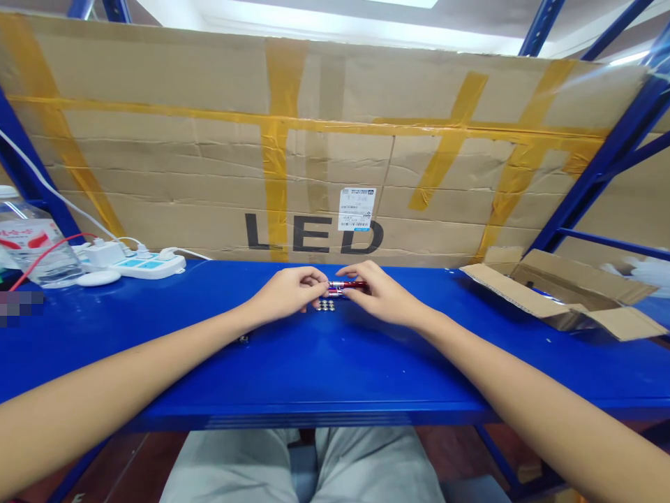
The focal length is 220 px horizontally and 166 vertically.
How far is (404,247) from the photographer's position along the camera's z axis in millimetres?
572

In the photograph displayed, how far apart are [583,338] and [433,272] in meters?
0.31

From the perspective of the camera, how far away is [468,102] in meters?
0.41

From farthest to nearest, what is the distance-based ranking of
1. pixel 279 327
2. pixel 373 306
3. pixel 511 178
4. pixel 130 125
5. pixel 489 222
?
pixel 489 222
pixel 511 178
pixel 130 125
pixel 279 327
pixel 373 306

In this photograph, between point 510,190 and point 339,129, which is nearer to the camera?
point 339,129

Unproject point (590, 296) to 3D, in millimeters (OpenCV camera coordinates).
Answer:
(492, 116, 443)

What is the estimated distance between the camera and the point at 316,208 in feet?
1.64

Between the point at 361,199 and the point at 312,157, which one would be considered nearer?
the point at 312,157

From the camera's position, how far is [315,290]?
11.86 inches

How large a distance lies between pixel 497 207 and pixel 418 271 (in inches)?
11.03

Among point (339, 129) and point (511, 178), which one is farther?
point (511, 178)

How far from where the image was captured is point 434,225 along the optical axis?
0.54m

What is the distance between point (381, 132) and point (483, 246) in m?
0.44

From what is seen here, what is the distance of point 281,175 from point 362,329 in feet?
1.36

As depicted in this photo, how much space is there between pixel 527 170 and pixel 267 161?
0.54m

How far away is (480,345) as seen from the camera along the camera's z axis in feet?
0.84

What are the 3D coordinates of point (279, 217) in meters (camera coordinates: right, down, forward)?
(-0.131, -0.103, 0.508)

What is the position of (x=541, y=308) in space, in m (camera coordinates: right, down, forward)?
(0.338, 0.124, 0.374)

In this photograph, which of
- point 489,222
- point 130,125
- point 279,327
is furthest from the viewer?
point 489,222

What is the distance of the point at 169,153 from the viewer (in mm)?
406

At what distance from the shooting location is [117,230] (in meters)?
0.49

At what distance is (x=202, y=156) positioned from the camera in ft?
1.36

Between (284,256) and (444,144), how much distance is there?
0.47 meters
